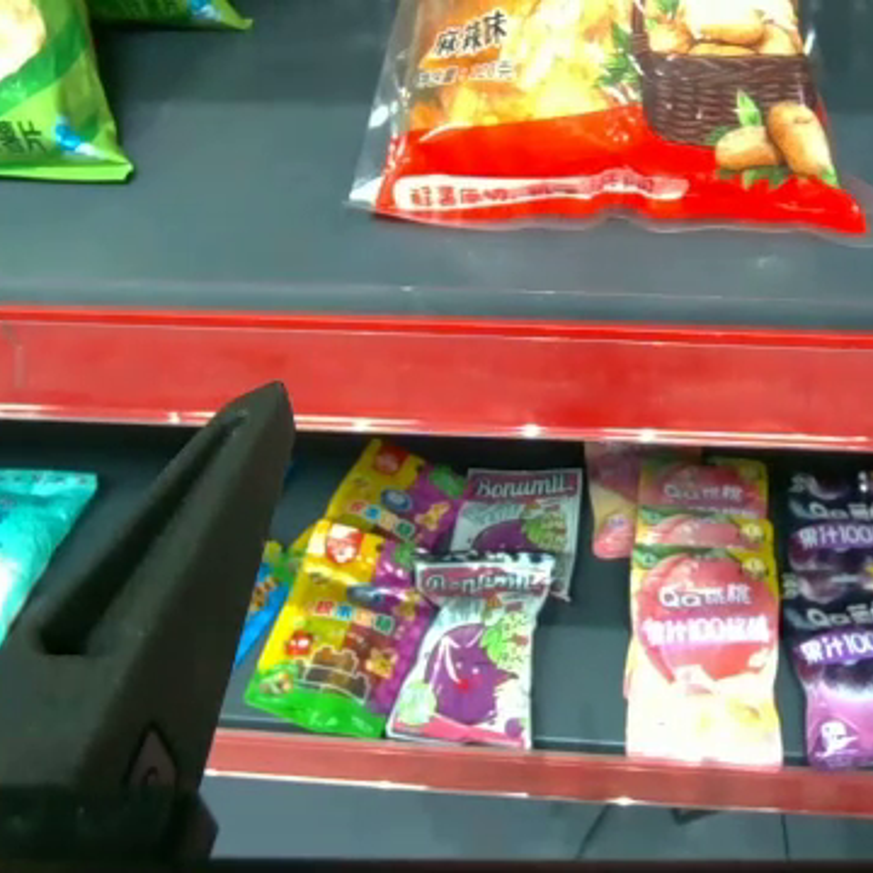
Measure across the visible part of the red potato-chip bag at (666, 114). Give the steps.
Real size ~ 16.3 cm
Edge pixels: (378, 104), (826, 121)
Apparent size = sqrt((826 - 378)**2 + (121 - 104)**2) = 448 px
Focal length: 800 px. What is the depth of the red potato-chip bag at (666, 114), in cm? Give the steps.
Distance from the camera = focal length * real size / apparent size = 800 * 16.3 / 448 = 29.1 cm
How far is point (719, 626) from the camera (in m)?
0.61
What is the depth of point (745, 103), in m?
0.27
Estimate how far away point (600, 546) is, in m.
0.68
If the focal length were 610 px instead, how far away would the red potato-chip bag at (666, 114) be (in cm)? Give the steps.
Distance from the camera = focal length * real size / apparent size = 610 * 16.3 / 448 = 22.2 cm
